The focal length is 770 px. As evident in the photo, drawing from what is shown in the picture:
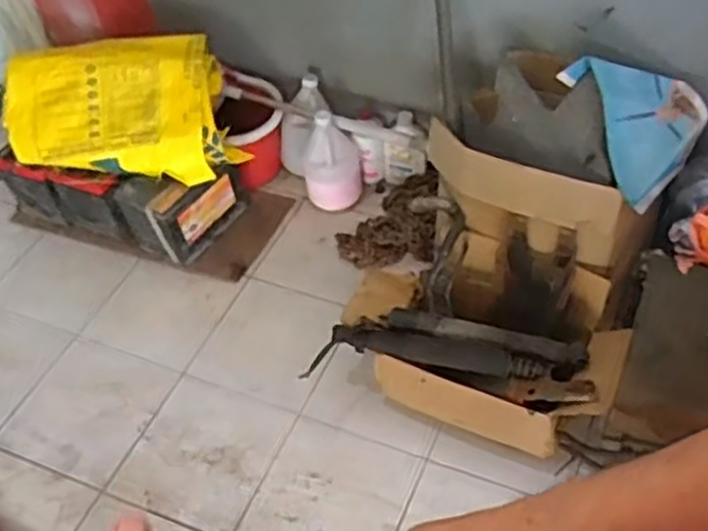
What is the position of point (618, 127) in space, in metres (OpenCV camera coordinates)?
(0.502, -0.263, 1.409)

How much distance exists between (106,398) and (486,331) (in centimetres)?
80.9

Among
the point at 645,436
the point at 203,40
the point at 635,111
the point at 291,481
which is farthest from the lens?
the point at 203,40

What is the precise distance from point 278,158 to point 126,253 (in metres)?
0.44

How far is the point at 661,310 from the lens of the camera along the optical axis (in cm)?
129.2

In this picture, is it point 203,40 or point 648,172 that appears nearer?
point 648,172

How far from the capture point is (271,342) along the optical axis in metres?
1.87

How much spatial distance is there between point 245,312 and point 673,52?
1.14m

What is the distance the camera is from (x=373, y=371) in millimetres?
1598

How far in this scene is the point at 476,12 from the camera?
165.9 centimetres

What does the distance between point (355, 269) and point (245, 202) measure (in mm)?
348

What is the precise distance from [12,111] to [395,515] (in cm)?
124.1

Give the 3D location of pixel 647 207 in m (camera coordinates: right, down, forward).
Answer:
(0.561, -0.111, 1.415)

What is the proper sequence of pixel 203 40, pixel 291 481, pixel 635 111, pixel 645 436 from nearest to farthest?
pixel 645 436 → pixel 635 111 → pixel 291 481 → pixel 203 40

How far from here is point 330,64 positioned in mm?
1942

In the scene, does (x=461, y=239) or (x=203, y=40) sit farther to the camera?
(x=203, y=40)

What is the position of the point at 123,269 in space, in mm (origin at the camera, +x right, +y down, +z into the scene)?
(-553, 10, 1934)

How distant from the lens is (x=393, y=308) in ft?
5.18

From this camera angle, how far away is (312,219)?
199.4 cm

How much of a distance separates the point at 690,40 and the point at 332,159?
85.9 cm

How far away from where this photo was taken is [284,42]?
1.93 m

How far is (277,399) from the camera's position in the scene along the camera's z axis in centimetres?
168.3

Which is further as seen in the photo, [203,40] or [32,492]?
[203,40]
